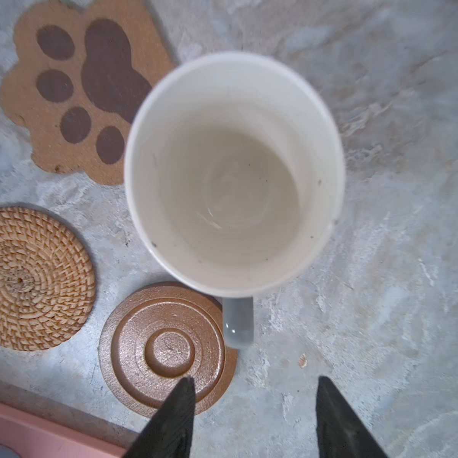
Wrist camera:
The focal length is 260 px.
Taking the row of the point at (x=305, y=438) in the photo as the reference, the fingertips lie above it.
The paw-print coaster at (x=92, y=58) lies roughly 0.220 metres from the fingertips.
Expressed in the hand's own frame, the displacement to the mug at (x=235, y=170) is 0.008 metres to the left, 0.048 metres up and 0.135 metres forward.
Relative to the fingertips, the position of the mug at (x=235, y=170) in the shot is higher.
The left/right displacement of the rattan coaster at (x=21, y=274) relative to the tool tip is 0.173 metres to the left.
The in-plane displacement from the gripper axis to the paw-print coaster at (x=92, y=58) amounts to 0.105 metres to the left and 0.116 metres up.
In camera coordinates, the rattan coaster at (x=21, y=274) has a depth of 0.198 metres.
